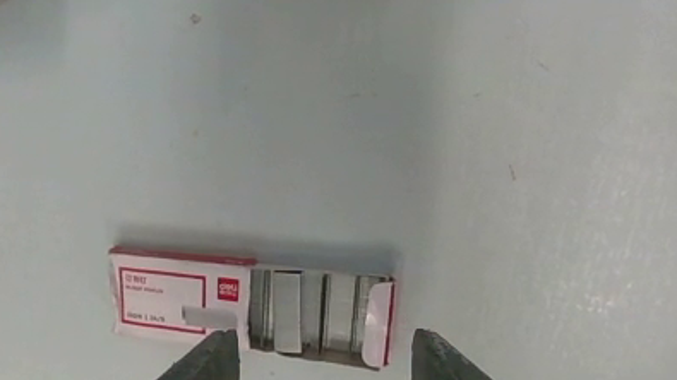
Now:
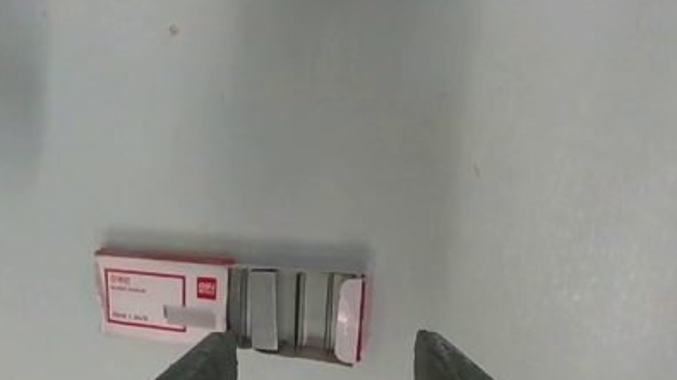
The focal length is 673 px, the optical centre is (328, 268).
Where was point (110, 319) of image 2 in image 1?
[125, 319]
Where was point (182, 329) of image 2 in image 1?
[201, 331]
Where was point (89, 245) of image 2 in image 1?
[103, 243]
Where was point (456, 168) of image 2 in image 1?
[491, 170]
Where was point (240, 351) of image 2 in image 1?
[259, 353]
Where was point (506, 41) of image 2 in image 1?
[547, 41]
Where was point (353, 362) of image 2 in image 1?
[380, 366]
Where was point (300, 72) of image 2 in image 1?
[330, 67]
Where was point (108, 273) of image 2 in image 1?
[123, 271]
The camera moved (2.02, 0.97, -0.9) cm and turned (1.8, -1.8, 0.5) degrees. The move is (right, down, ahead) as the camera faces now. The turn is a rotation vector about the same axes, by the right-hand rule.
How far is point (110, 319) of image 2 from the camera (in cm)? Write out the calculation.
In image 1: (125, 319)
Lens distortion: small
With the camera's turn undone = (125, 319) rotated by (-1.8, 1.8, -0.5) degrees = (148, 341)
Parallax in x = 148 − 110 = 38 px
Pixels from centre = 148 − 328 = -180 px
Depth = (focal length × move right − pixels from centre × move ahead) ÷ parallax = (673 × 2.02 − (-180) × (-0.9)) ÷ 38 = (1359.46 − 162) ÷ 38 = 1197.46 ÷ 38 = 31.5 cm
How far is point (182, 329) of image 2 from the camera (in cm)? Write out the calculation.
In image 1: (201, 331)
Lens distortion: small
With the camera's turn undone = (201, 331) rotated by (-1.8, 1.8, -0.5) degrees = (223, 353)
Parallax in x = 223 − 182 = 41 px
Pixels from centre = 223 − 328 = -105 px
Depth = (focal length × move right − pixels from centre × move ahead) ÷ parallax = (673 × 2.02 − (-105) × (-0.9)) ÷ 41 = (1359.46 − 94.5) ÷ 41 = 1264.96 ÷ 41 = 30.9 cm
